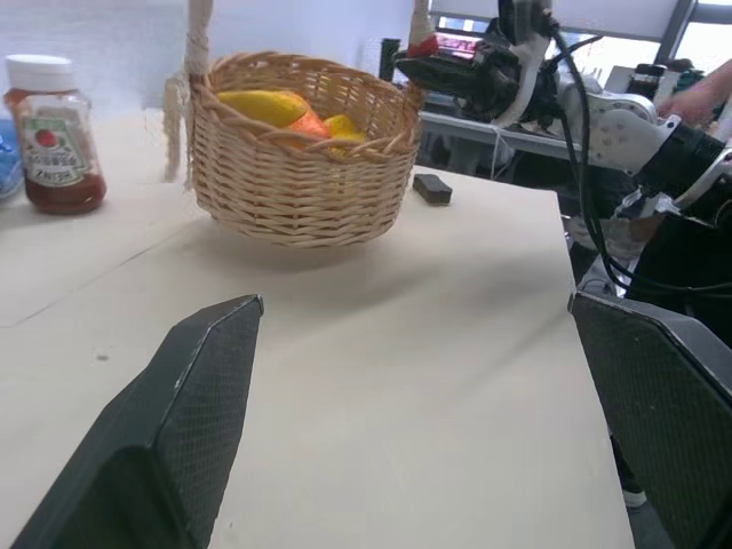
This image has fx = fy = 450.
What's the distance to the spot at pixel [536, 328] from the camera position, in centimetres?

36.8 centimetres

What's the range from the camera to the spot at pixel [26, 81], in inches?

15.2 inches

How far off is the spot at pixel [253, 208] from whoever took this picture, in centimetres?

34.7 centimetres

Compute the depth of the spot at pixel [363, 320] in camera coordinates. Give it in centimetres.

33.5 centimetres

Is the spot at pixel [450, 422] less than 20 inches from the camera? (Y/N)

Y

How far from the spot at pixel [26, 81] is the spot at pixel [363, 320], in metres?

0.358 metres

